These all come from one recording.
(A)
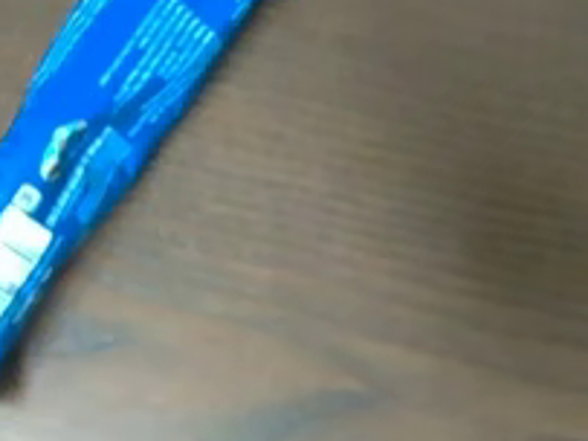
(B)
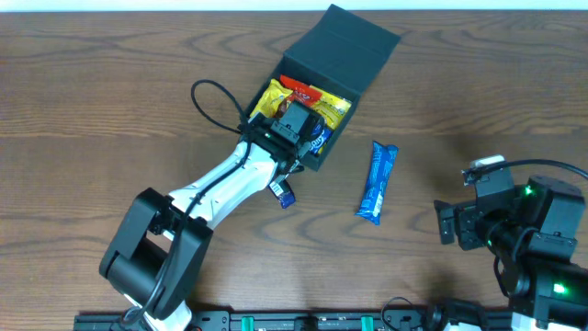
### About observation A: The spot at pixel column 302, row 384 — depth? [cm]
30.5 centimetres.

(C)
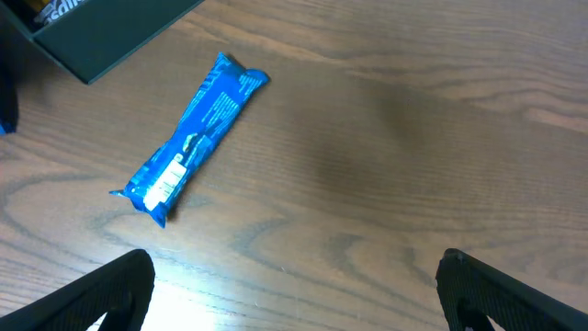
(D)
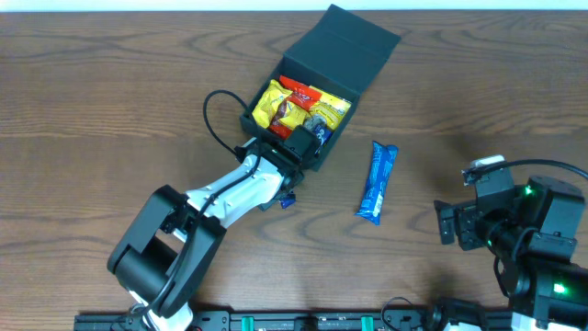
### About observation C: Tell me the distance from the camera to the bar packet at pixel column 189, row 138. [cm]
27.4 centimetres.

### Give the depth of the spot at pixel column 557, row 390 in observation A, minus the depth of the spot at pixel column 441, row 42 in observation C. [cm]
-6.7 centimetres.

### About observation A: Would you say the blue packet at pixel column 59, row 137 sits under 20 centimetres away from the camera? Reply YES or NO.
NO.

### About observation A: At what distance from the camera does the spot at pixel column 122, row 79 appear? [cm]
28.8 centimetres.

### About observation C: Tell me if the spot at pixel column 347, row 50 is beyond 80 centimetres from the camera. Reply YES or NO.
NO.

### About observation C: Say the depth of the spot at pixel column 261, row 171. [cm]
31.4 centimetres.

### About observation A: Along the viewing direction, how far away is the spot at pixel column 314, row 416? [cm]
30.3 centimetres.

